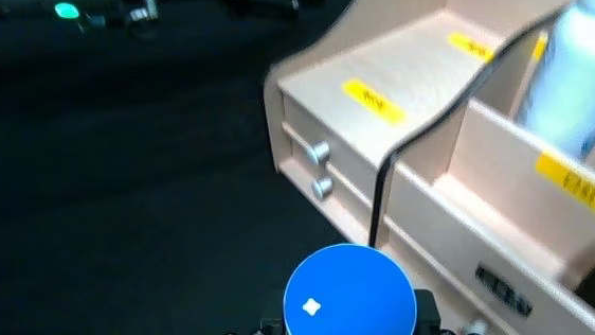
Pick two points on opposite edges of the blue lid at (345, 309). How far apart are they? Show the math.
Real size ≈ 4.5 cm
Endpoints: (284, 309), (415, 309)
Size in pixels = 415 − 284 = 131 px
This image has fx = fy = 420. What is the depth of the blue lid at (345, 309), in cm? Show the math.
Depth = focal length × real size / size in pixels = 420 × 4.5 / 131 = 14.4 cm
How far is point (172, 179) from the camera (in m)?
0.336
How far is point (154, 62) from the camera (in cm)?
45.1
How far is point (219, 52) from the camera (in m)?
0.463
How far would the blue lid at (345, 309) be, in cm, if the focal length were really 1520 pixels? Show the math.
Depth = focal length × real size / size in pixels = 1520 × 4.5 / 131 = 52.2 cm
